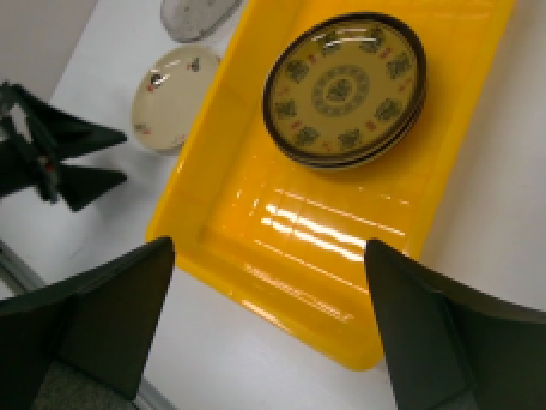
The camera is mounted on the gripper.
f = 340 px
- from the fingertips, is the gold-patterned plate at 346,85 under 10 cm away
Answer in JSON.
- {"result": false}
